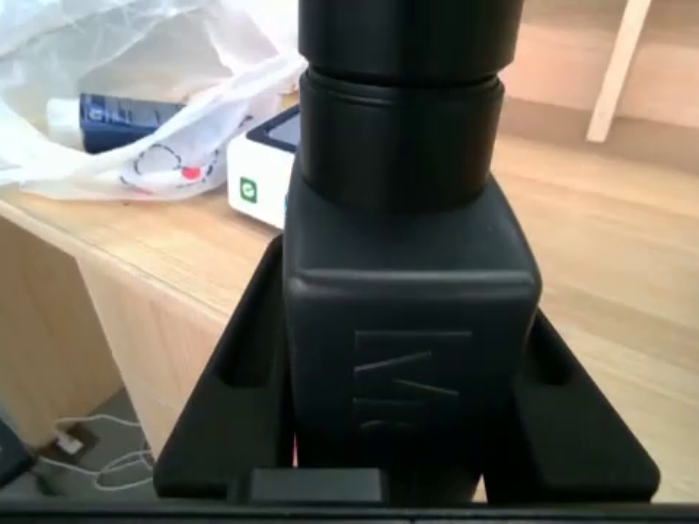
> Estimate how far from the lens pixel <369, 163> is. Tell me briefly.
The distance between the lens and pixel <369, 163> is 0.070 m.
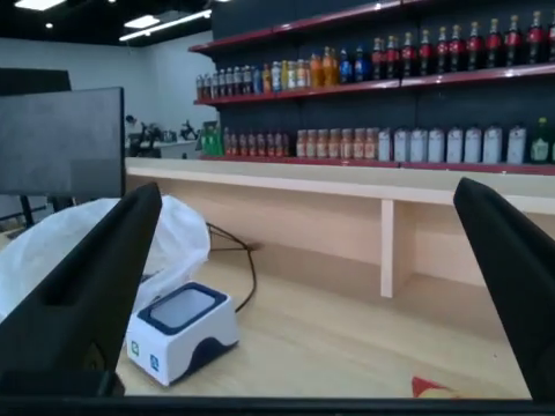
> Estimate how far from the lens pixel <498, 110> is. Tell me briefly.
The distance between the lens and pixel <498, 110> is 1.611 m.
